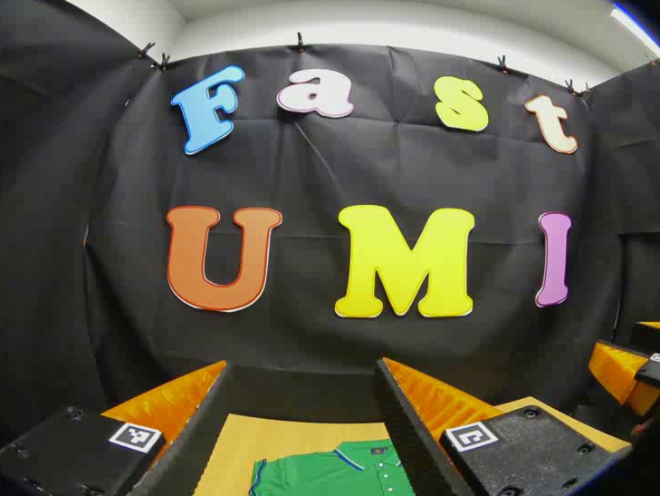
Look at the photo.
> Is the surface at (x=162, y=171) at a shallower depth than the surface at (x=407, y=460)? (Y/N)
N
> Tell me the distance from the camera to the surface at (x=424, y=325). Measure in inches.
24.3 inches
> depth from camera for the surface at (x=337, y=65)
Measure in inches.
30.6 inches
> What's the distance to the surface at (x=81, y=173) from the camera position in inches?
21.1 inches
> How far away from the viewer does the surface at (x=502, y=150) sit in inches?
26.9 inches
